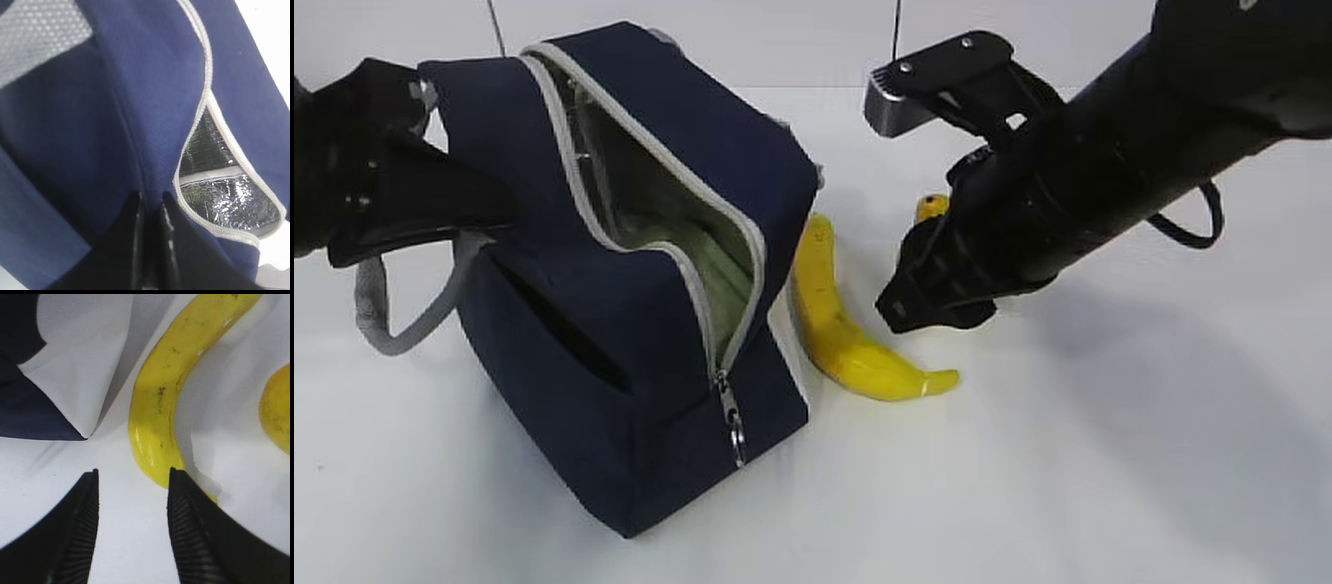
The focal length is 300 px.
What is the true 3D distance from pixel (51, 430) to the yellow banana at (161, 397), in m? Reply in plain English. The straight-line distance between pixel (51, 430) and the yellow banana at (161, 397) is 0.077 meters.
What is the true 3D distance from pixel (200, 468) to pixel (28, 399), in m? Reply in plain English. The straight-line distance between pixel (200, 468) and pixel (28, 399) is 0.136 meters.
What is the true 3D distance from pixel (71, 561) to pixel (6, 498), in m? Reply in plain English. The straight-line distance between pixel (71, 561) and pixel (6, 498) is 0.185 meters.
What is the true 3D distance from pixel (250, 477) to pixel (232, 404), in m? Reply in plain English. The straight-line distance between pixel (250, 477) and pixel (232, 404) is 0.058 meters.
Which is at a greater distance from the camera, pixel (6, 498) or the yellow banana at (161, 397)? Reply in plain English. When pixel (6, 498) and the yellow banana at (161, 397) are compared by camera distance, the farther is pixel (6, 498).
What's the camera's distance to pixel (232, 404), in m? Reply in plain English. Pixel (232, 404) lies at roughly 0.235 meters from the camera.
